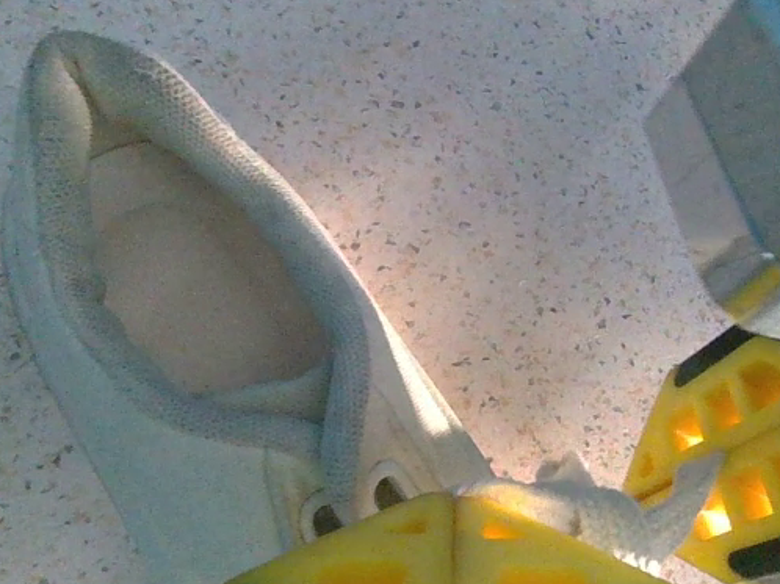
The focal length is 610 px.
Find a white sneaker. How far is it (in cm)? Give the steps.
Position in the image: (243, 396)
Edges: (56, 33), (322, 525)
Size in pixels = √((322 − 56)² + (525 − 33)²) = 559 px
Actual size ≈ 10.3 cm
Distance = focal length × actual size / size in pixels = 610 × 10.3 / 559 = 11.2 cm
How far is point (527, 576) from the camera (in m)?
0.07
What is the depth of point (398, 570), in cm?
7.1
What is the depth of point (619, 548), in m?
0.11
